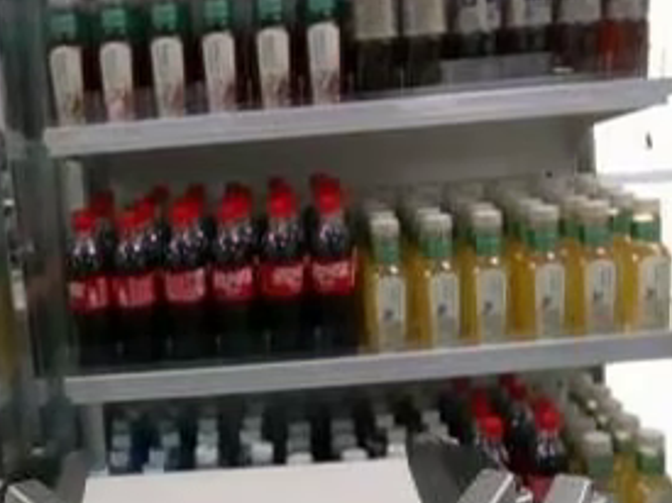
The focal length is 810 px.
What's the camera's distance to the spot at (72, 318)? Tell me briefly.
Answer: In camera coordinates, the spot at (72, 318) has a depth of 114.7 cm.
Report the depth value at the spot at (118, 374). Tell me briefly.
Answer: From where the picture was taken, the spot at (118, 374) is about 112.1 cm away.
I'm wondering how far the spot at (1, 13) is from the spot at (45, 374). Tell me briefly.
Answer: The straight-line distance between the spot at (45, 374) and the spot at (1, 13) is 49.1 cm.
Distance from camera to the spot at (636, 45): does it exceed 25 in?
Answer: yes
